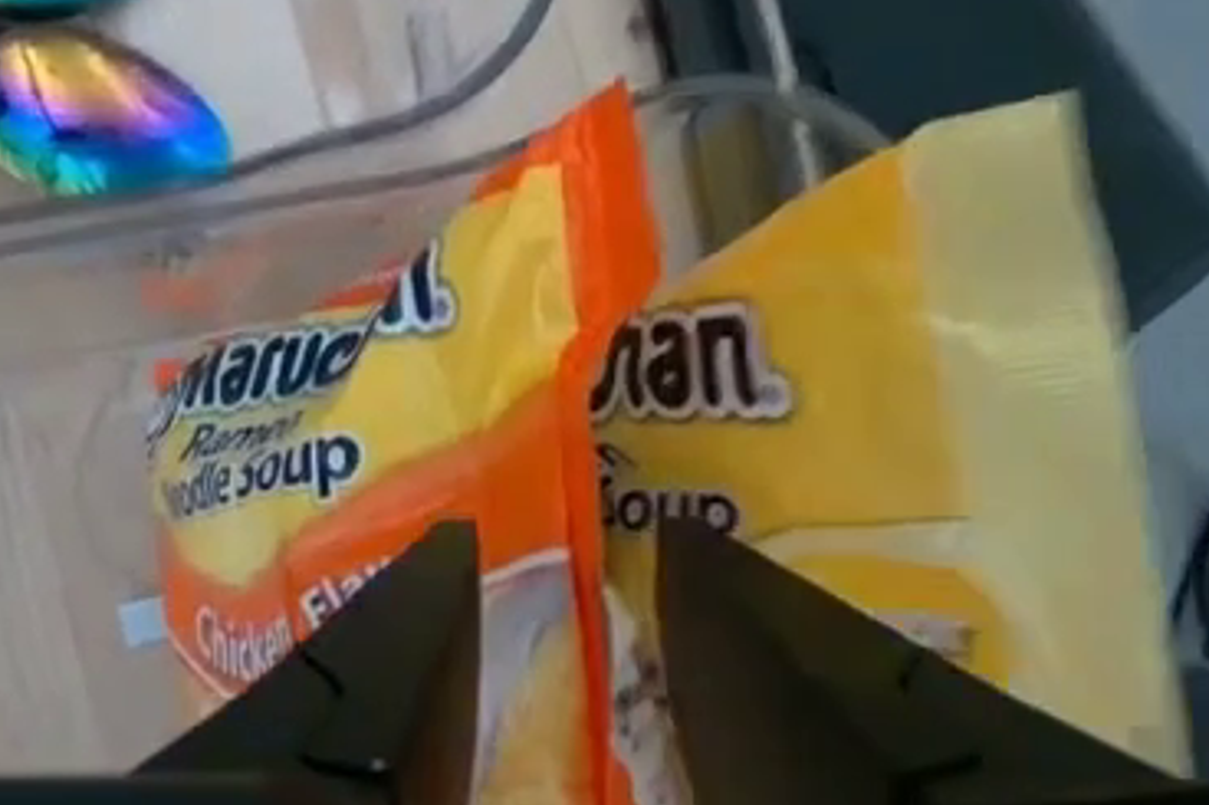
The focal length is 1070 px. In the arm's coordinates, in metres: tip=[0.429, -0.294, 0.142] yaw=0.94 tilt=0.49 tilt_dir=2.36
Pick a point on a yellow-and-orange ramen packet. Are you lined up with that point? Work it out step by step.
Yellow-and-orange ramen packet: pixel (359, 504)
Where the gripper would land: (538, 553)
Error right in the picture ≈ -0.022 m
Error up in the picture ≈ 0.006 m
Picture right, in the arm's axes = (cos(yaw), sin(yaw)) = (cos(0.94), sin(0.94)) = (0.590, 0.808)
Picture up, in the arm's axes = (-sin(yaw), cos(yaw)) = (-0.808, 0.590)
Move = error right * picture right + error up * picture up = -0.022 * (0.590, 0.808) + 0.006 * (-0.808, 0.590) = (-0.018, -0.014) m
Target = tip + move = (0.429, -0.294) + (-0.018, -0.014) = (0.411, -0.308) m
Length of the move = sqrt((-0.018)^2 + (-0.014)^2) = 0.023 m
Lined up (within 0.02 m)? 0.023 >= 0.02, so no
